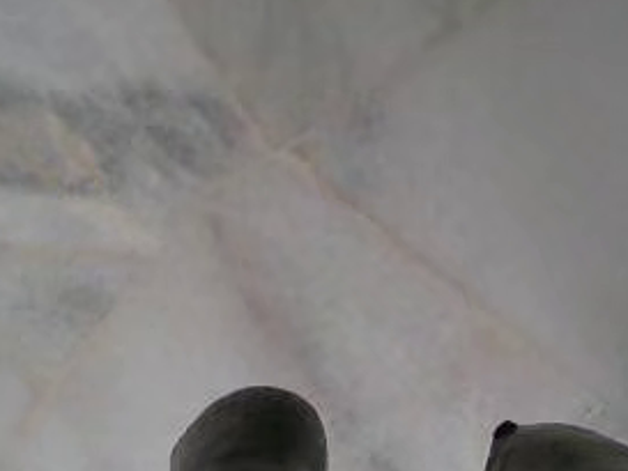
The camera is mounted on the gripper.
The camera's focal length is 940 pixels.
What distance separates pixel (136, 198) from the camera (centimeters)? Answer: 70.2 cm
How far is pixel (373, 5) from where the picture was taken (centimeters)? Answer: 66.6 cm
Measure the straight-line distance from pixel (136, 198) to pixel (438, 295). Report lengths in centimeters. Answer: 23.3 cm
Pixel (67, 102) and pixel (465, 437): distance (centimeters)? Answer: 38.3 cm
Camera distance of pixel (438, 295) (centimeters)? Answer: 65.4 cm
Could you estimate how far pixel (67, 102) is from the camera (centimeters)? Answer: 71.6 cm
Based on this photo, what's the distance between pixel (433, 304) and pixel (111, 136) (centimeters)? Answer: 26.8 cm
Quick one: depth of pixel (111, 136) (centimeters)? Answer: 70.8 cm
